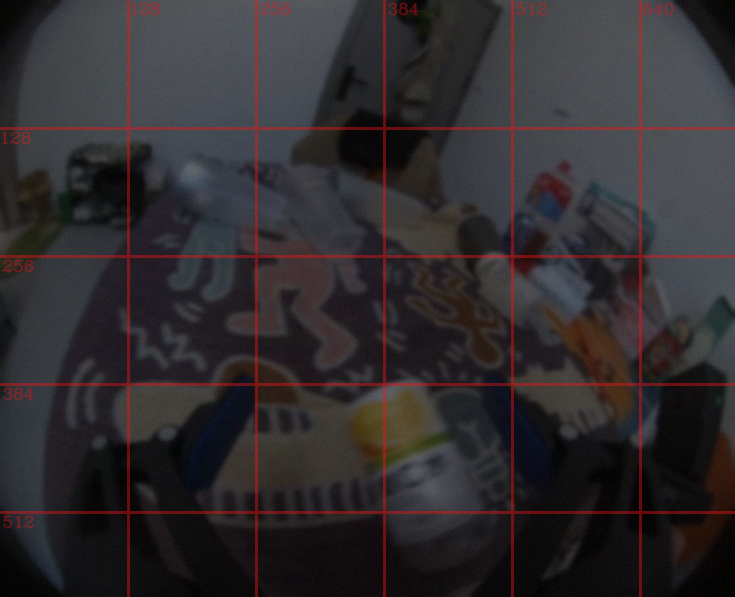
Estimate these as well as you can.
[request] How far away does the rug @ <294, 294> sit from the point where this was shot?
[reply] 11.7 in.
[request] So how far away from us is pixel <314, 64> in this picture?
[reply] 47.0 in.
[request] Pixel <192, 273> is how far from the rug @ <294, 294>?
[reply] 4.6 in.
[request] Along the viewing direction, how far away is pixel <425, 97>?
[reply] 52.0 in.
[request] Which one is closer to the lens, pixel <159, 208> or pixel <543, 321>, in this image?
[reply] Pixel <159, 208>.
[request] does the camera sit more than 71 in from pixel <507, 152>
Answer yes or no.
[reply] No.
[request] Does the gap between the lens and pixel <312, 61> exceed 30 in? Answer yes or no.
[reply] Yes.
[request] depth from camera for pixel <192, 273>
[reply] 10.3 in.
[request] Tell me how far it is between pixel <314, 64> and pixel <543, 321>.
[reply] 66.0 in.
